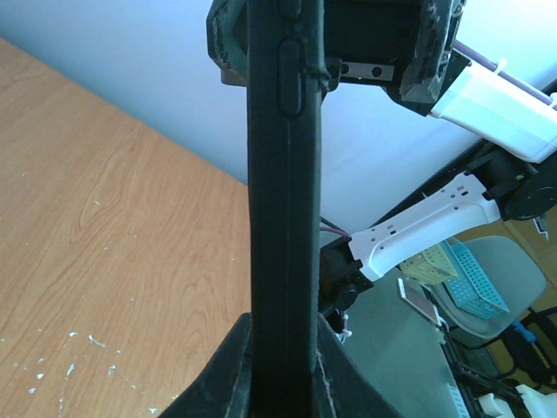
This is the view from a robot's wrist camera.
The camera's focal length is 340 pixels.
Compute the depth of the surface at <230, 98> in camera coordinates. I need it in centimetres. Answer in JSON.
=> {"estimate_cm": 67}
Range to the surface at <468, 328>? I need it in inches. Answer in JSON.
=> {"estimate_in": 42}
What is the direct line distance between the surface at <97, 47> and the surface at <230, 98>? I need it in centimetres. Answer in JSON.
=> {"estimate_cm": 25}
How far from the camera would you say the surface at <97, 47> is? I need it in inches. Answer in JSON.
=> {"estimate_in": 24}
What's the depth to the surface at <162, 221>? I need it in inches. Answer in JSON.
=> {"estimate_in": 20}
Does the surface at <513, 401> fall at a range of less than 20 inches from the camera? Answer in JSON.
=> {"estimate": false}
